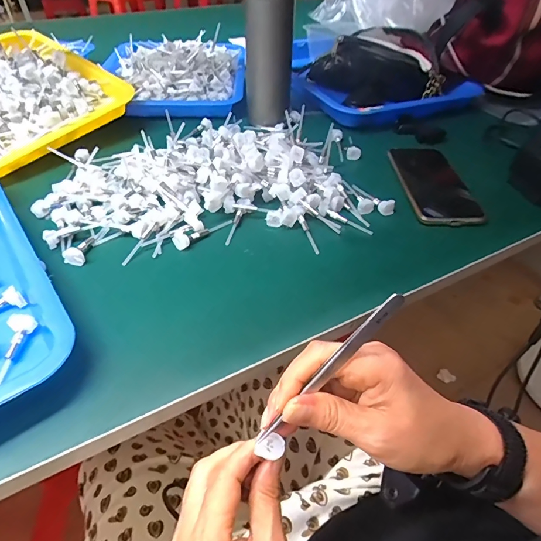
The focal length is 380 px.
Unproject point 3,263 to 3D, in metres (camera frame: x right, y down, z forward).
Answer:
(-0.257, -0.006, 0.365)

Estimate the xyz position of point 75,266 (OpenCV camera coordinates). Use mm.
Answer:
(-191, -4, 372)

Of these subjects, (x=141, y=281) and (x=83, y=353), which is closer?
(x=83, y=353)

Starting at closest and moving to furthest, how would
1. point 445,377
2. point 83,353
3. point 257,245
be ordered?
1. point 83,353
2. point 257,245
3. point 445,377

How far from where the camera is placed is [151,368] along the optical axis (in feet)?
1.031

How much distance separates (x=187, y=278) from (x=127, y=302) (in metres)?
0.060

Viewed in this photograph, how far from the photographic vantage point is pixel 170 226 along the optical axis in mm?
407

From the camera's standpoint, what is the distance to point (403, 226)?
0.422 metres

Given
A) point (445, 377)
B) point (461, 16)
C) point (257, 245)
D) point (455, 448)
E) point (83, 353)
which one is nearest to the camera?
point (455, 448)

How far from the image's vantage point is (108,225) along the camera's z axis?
40.4 cm

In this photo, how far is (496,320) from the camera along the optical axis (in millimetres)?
1287

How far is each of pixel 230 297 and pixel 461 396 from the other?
0.957 metres

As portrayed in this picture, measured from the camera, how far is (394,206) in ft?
1.495

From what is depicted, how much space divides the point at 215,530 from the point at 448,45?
740 mm

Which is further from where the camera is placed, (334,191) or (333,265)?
(334,191)

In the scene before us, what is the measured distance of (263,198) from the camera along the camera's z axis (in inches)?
17.55

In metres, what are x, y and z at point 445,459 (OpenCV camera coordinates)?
(0.106, 0.114, 0.230)

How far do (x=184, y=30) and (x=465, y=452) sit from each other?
0.828 metres

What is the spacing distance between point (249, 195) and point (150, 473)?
0.359 metres

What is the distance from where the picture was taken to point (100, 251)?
0.387 metres

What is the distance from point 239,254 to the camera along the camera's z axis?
1.289 feet

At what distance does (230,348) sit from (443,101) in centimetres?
50.5
